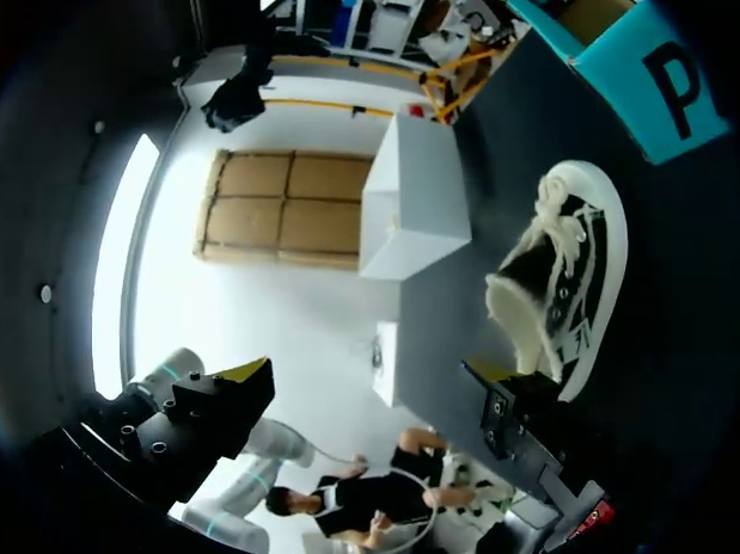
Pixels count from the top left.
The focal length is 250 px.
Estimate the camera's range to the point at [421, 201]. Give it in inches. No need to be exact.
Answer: 17
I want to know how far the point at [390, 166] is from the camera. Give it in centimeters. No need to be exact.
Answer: 65
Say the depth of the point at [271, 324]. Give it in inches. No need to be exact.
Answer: 58
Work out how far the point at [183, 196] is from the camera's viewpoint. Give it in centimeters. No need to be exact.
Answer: 148
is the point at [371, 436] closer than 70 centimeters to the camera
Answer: no
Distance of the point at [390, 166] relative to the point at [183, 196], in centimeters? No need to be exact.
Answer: 173
